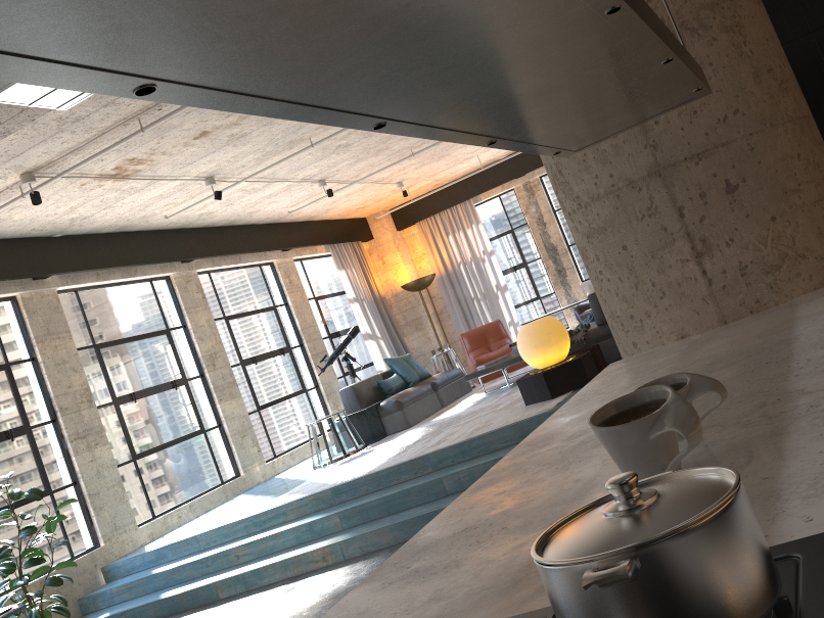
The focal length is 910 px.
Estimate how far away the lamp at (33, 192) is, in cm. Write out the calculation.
Endpoints: (26, 172), (35, 205)
Real size ~ 27.4 cm
Size in pixels = sqrt((35 - 26)**2 + (205 - 172)**2) = 34 px
Distance = focal length * real size / size in pixels = 910 * 27.4 / 34 = 733.4 cm
